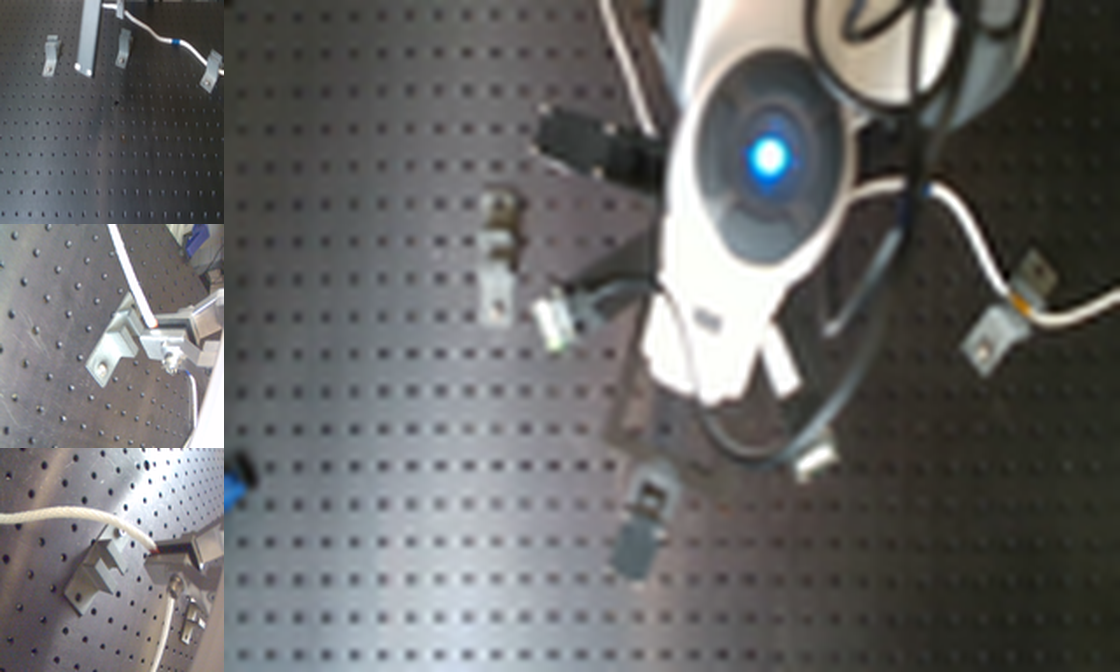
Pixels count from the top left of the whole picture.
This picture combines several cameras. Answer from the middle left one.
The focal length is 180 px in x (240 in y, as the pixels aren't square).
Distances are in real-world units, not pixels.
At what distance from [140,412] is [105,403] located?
60mm

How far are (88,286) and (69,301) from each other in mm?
26

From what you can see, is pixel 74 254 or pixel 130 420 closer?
pixel 74 254

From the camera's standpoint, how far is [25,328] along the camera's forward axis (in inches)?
6.00

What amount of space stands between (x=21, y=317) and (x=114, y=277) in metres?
0.112

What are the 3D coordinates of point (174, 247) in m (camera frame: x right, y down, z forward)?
(0.110, -0.115, 0.293)

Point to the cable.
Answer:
[132, 279]

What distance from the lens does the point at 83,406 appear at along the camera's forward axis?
0.608ft

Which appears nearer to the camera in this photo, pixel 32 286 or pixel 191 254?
pixel 32 286

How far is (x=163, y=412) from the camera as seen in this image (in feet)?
0.868

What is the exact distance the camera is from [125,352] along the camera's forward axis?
0.200 m

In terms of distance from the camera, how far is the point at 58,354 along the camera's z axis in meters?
0.171

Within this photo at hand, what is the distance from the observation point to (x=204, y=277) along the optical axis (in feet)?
3.352

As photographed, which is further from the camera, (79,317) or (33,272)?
(79,317)

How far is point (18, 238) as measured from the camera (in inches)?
5.81

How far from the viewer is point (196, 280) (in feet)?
1.113

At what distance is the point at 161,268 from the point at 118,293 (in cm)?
9.5

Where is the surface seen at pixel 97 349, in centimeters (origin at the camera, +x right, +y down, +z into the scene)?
(-1.4, 1.1, 19.4)
